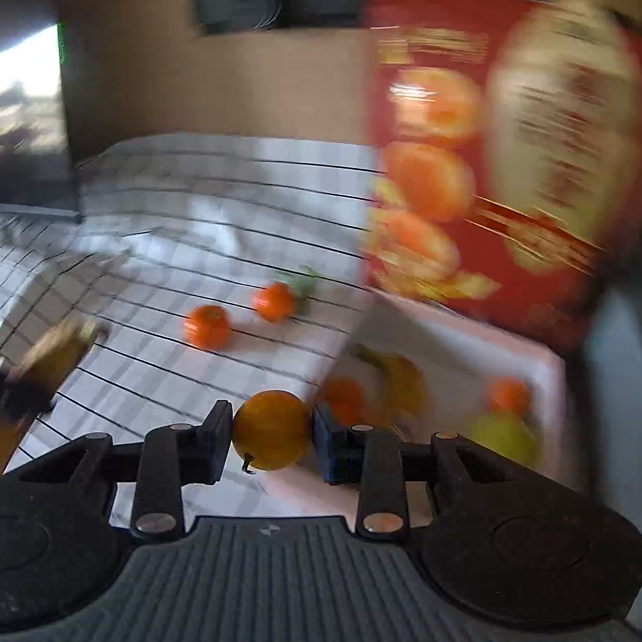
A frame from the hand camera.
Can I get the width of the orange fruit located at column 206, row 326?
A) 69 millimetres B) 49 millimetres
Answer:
B
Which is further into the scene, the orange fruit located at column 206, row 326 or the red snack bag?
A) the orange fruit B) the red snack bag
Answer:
A
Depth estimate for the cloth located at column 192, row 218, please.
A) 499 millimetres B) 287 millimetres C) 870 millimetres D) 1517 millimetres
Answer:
A
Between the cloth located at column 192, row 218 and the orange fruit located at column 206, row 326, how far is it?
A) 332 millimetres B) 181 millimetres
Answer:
B
